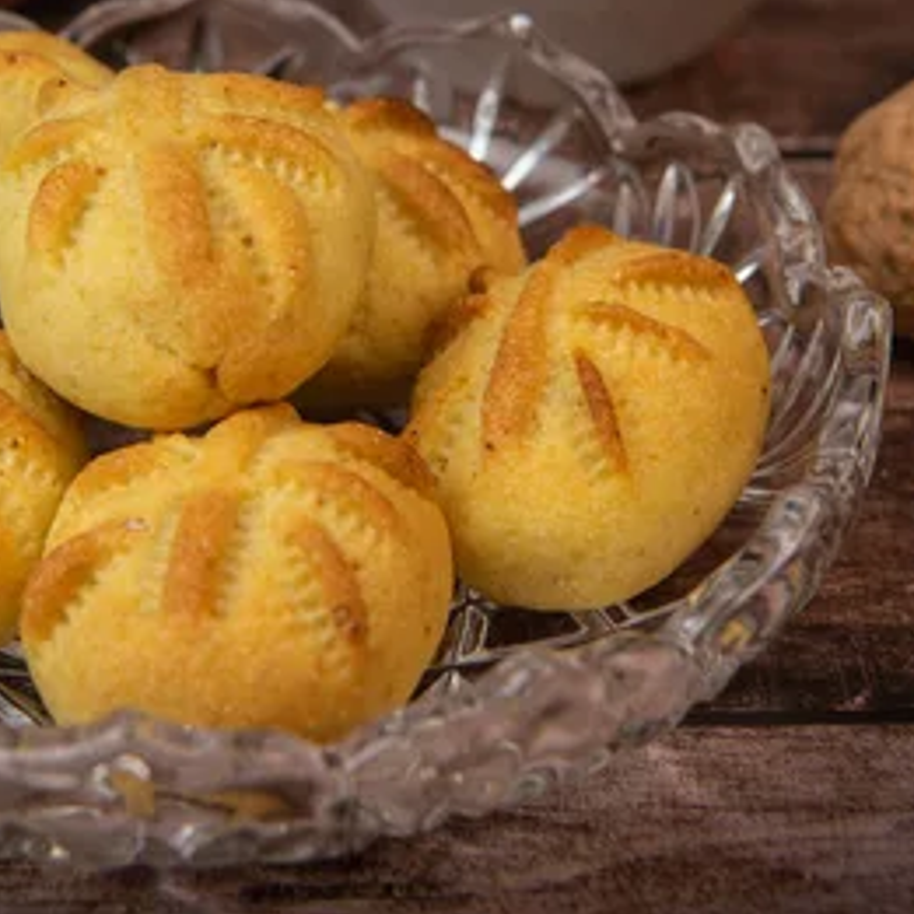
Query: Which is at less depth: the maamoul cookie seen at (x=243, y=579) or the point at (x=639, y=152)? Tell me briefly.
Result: Should be the maamoul cookie seen at (x=243, y=579).
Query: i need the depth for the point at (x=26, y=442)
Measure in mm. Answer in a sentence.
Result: I'd estimate 330 mm.
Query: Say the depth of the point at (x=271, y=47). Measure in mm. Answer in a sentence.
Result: That's 421 mm.
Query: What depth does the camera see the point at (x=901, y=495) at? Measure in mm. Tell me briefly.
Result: 386 mm from the camera.
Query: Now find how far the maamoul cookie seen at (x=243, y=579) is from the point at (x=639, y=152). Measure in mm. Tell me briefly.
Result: Straight line: 107 mm.
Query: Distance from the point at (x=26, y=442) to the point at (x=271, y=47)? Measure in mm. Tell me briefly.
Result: Estimated: 105 mm.
